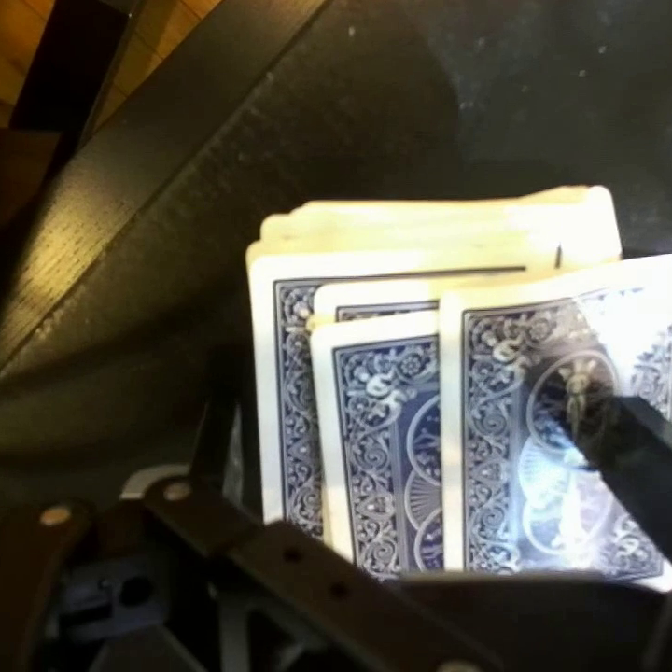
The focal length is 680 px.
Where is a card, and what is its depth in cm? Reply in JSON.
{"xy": [374, 356], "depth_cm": 14.8}
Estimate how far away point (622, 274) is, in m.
0.146
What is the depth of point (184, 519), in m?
0.107
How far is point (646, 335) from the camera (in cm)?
15.0
